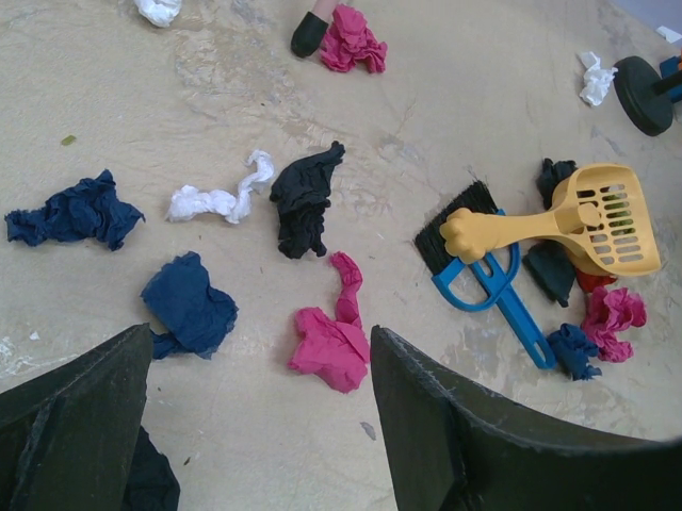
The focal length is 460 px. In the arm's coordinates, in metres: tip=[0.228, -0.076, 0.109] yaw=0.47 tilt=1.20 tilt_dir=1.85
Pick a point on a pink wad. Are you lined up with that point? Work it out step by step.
Pink wad: at (329, 357)
Spot straight below the gripper: (177, 361)
Error right in the image ~ 0.082 m
Error up in the image ~ 0.004 m
Image right, in the arm's axes = (cos(yaw), sin(yaw)) = (cos(0.47), sin(0.47)) = (0.892, 0.453)
Image up, in the arm's axes = (-sin(yaw), cos(yaw)) = (-0.453, 0.892)
Move = error right * image right + error up * image up = 0.082 * (0.892, 0.453) + 0.004 * (-0.453, 0.892) = (0.071, 0.041) m
New position = tip + move = (0.228, -0.076) + (0.071, 0.041) = (0.299, -0.035) m
Length of the move = sqrt(0.071**2 + 0.041**2) = 0.082 m
Lined up (within 0.02 m)? 0.082 >= 0.02, so no
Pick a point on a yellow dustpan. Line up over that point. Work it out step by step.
Yellow dustpan: at (596, 220)
Spot straight below the gripper: (177, 361)
Error right in the image ~ 0.342 m
Error up in the image ~ 0.129 m
Image right, in the arm's axes = (cos(yaw), sin(yaw)) = (cos(0.47), sin(0.47)) = (0.892, 0.453)
Image up, in the arm's axes = (-sin(yaw), cos(yaw)) = (-0.453, 0.892)
Move = error right * image right + error up * image up = 0.342 * (0.892, 0.453) + 0.129 * (-0.453, 0.892) = (0.247, 0.270) m
New position = tip + move = (0.228, -0.076) + (0.247, 0.270) = (0.475, 0.194) m
Length of the move = sqrt(0.247**2 + 0.270**2) = 0.366 m
Lined up to begin with (within 0.02 m)? 0.366 >= 0.02, so no
